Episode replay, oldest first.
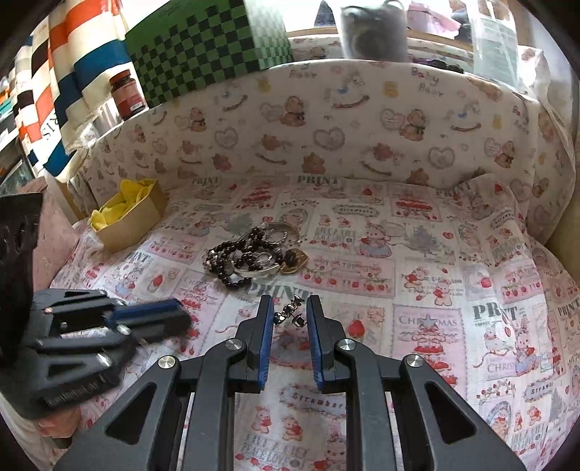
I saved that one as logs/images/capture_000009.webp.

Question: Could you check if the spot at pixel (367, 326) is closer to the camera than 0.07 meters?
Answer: no

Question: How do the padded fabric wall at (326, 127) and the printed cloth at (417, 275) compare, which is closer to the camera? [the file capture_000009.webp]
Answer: the printed cloth

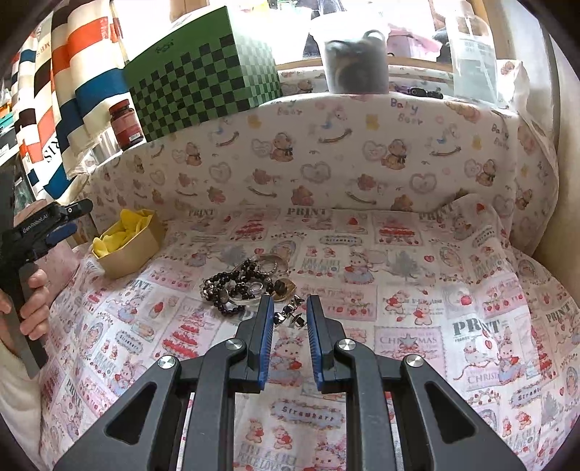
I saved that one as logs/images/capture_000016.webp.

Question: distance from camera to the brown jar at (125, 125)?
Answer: 0.288 meters

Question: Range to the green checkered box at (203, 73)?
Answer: 0.174 meters

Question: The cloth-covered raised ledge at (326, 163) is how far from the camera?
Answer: 0.247 meters

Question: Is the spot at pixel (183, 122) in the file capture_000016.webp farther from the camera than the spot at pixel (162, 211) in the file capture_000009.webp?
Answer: no

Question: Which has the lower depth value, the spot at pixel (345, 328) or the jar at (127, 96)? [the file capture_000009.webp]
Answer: the spot at pixel (345, 328)

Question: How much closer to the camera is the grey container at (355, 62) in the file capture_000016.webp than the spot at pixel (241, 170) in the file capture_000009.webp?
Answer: 0.121 meters

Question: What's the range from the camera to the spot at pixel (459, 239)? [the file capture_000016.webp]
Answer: 0.199 meters

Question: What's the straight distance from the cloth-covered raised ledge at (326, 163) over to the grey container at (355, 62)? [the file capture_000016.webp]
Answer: 0.130 meters

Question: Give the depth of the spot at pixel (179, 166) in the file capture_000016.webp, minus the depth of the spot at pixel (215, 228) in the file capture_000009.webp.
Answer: 0.068 meters

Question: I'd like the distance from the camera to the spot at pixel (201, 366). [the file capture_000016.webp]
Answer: 0.064 meters

